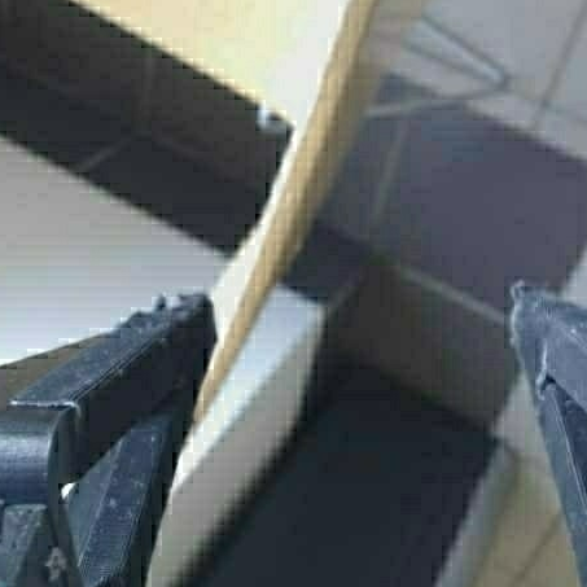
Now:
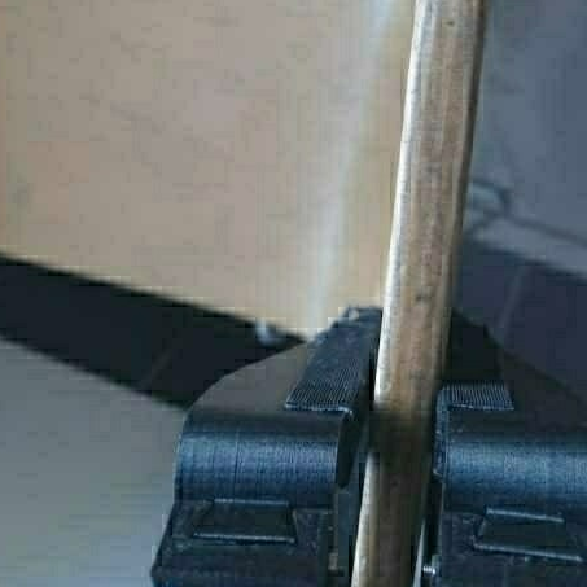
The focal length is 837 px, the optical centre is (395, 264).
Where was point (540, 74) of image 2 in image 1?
out of view
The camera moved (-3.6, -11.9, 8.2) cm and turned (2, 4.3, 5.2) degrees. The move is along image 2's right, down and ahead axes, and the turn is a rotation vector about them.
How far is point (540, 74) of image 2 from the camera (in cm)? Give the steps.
In image 1: out of view, so can't triangulate
Depth by eye ≈ 81.8 cm
